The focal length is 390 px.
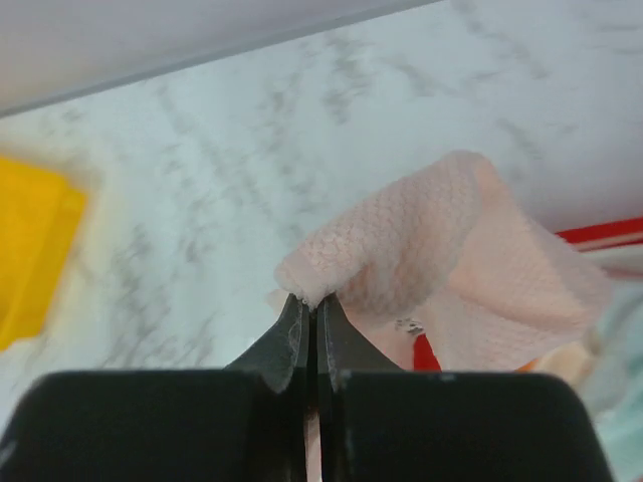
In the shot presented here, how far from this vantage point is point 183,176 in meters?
0.54

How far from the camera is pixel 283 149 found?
51.4 cm

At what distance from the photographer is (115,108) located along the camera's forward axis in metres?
0.59

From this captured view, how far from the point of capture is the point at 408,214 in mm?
157

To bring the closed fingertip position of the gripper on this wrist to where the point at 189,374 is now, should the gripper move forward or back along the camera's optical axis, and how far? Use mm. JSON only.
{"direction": "back", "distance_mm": 115}

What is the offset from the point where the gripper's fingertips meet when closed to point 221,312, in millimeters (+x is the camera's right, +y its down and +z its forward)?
(-123, 70, 353)

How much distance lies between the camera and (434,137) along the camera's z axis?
0.47 metres

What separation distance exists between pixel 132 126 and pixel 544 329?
586mm

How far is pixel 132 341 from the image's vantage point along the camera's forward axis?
525 mm

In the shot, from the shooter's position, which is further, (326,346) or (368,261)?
(368,261)

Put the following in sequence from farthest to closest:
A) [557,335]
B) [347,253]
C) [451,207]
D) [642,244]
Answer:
[642,244]
[557,335]
[451,207]
[347,253]

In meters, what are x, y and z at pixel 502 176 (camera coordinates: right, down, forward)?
(0.209, -0.075, 0.447)

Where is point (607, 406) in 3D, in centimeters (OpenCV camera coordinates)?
(24.2, 13.8, 32.6)

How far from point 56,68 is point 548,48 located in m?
0.66

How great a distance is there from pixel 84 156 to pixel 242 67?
0.28 meters

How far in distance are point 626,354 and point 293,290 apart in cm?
36.3

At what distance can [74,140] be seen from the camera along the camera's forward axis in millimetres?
596

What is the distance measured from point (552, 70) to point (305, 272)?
47.1 centimetres

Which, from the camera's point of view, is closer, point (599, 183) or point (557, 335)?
point (557, 335)

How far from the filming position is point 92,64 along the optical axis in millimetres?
560

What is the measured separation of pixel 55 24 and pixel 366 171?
0.43 metres

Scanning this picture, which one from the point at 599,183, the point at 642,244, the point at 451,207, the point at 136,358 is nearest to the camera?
the point at 451,207

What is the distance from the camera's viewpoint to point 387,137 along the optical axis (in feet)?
1.59

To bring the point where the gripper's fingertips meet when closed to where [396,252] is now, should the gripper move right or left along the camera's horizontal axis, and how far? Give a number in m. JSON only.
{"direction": "right", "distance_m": 0.031}

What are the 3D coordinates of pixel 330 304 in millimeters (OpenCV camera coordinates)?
(3, 19, 122)

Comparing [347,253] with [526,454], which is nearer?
[526,454]

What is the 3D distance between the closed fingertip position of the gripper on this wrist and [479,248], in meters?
0.10
